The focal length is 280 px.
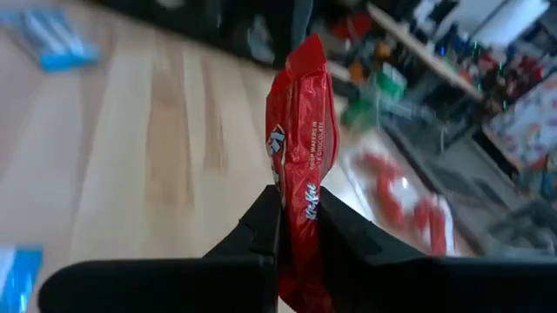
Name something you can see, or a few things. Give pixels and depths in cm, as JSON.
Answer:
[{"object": "red candy bar", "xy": [302, 156], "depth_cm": 8.7}]

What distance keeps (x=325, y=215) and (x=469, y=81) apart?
3.85m

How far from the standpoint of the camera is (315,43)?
9.9cm

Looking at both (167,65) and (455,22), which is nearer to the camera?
(167,65)

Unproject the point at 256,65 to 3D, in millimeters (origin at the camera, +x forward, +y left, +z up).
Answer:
(534, 40, 167)

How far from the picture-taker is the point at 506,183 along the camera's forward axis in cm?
338.1

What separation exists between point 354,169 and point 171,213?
29.4 cm

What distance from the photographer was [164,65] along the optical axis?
0.38 meters

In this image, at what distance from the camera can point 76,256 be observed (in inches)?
7.05

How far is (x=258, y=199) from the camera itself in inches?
3.65

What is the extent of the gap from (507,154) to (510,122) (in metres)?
0.37

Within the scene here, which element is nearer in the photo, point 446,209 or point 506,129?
point 446,209

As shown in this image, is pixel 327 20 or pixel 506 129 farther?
pixel 506 129

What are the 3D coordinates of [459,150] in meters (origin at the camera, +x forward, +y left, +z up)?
(3.908, -2.523, 0.055)

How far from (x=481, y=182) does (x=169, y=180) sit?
424.3 cm

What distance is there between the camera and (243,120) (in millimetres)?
382

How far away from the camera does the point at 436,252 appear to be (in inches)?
14.71

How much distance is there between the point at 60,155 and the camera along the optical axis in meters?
0.22
